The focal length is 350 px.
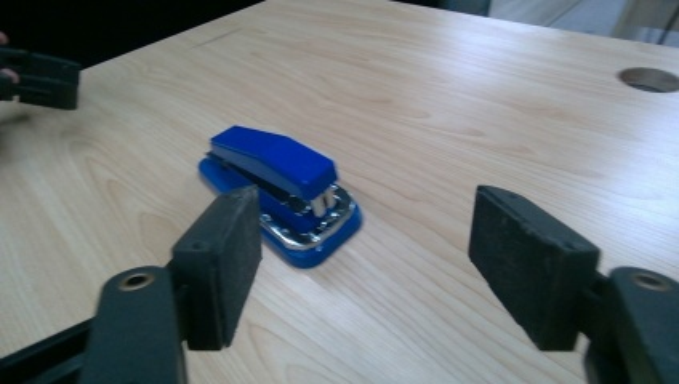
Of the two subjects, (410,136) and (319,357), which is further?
(410,136)

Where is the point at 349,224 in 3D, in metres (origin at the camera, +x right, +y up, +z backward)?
(0.007, -0.019, -0.212)

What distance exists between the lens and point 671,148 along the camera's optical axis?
0.243 m

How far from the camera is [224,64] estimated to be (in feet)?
1.387

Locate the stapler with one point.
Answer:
(277,188)

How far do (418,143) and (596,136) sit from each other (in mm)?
132

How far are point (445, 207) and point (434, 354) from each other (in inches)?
3.73

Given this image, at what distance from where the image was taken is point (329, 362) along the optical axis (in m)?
0.164

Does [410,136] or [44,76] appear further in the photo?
[44,76]

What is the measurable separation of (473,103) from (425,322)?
211 mm

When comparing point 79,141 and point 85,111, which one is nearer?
point 79,141

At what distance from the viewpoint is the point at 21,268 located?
225 mm

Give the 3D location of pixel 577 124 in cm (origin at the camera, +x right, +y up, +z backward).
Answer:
(18.8, 5.4, -27.1)

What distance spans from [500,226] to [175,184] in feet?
0.811

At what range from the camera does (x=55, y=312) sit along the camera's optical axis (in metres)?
0.199

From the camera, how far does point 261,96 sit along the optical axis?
1.157 feet

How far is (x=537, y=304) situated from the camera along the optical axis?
0.075m

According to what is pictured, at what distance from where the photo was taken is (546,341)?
0.241 feet
